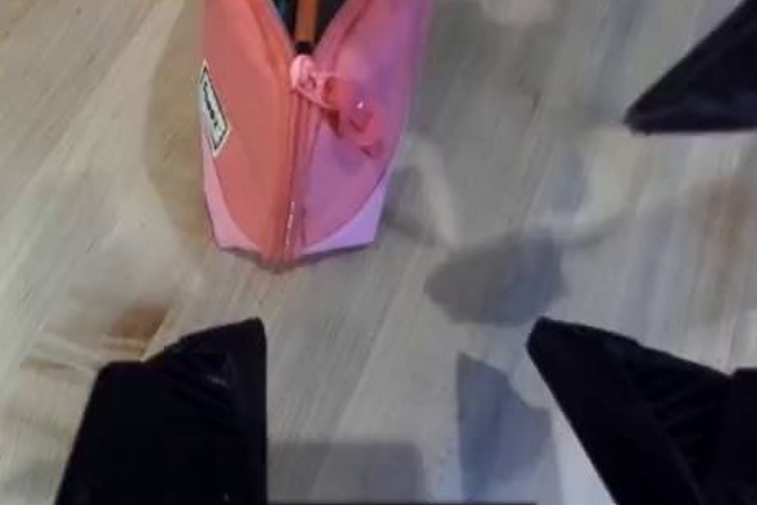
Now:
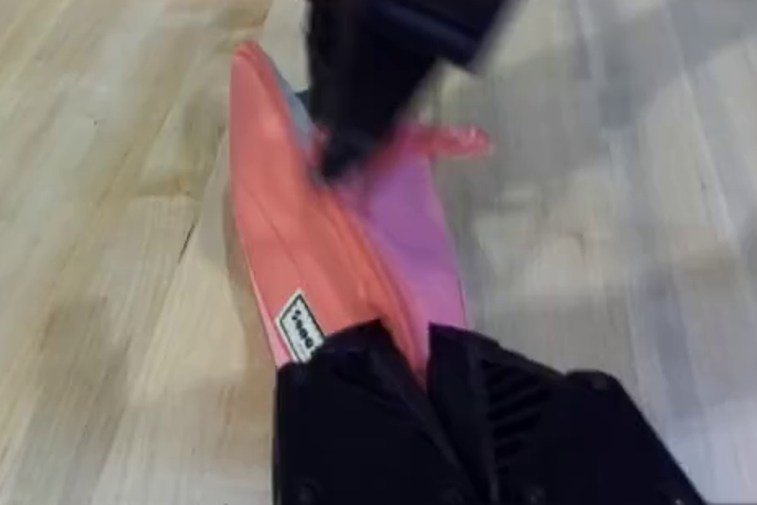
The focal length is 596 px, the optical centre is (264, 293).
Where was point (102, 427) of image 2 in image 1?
[51, 127]
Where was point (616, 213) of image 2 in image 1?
[578, 87]
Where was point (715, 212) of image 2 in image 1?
hidden
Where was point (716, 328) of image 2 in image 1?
[606, 210]
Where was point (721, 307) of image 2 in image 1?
[620, 194]
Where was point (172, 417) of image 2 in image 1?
[118, 138]
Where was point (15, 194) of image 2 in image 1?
out of view
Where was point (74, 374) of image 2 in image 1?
[35, 71]
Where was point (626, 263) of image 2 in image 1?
[564, 132]
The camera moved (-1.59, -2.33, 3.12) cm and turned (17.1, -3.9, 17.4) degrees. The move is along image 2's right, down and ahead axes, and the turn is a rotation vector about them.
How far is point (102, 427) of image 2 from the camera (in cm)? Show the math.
Match in image 1: (51, 127)
Lens distortion: small
Without the rotation = (51, 127) rotated by (-17.1, 3.9, -17.4) degrees = (88, 370)
Disparity in y = 370 − 427 = -57 px
Pixels from centre = 370 − 293 = 77 px
Depth = (focal length × move down − pixels from centre × move ahead) ÷ disparity = (596 × (-2.33) − 77 × 3.12) ÷ (-57) = (-1388.68 − 240.24) ÷ (-57) = -1628.92 ÷ (-57) = 28.6 cm
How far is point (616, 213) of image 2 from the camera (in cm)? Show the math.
Match in image 1: (578, 87)
Lens distortion: small
Without the rotation = (578, 87) rotated by (-17.1, 3.9, -17.4) degrees = (557, 181)
Disparity in x = 557 − 616 = -59 px
Pixels from centre = 557 − 264 = 293 px
Depth = (focal length × move right − pixels from centre × move ahead) ÷ disparity = (596 × (-1.59) − 293 × 3.12) ÷ (-59) = (-947.64 − 914.16) ÷ (-59) = -1861.8 ÷ (-59) = 31.6 cm
